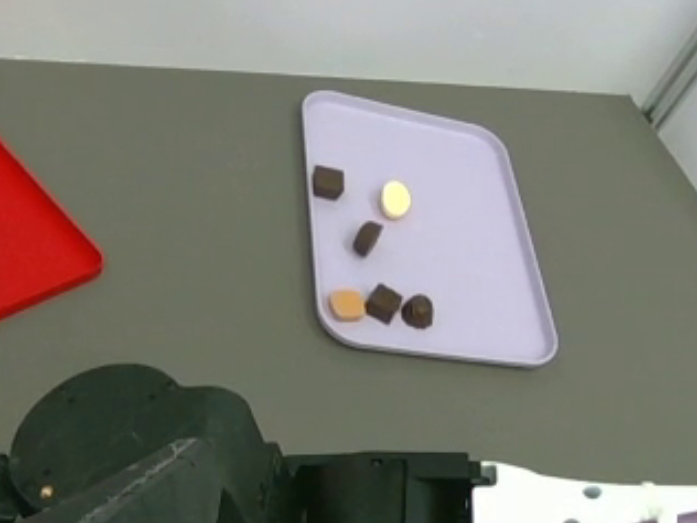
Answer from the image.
Which one is less deep in the scene, the point at (455, 212) or the point at (175, 347)? The point at (175, 347).
Which one is less deep in the scene, the point at (327, 391) or the point at (170, 510)? The point at (170, 510).
Which one is less deep in the scene, the point at (351, 455) or the point at (142, 58)? The point at (351, 455).
What's the range from the camera to the point at (80, 157)? No need to be exact. 74 centimeters.
If you measured straight from the point at (80, 157) to the point at (327, 391) with a ruler, what would you get? No need to be exact. 28 centimeters.
how far is it the point at (142, 58) to the point at (175, 347)
No need to be exact. 32 centimeters.
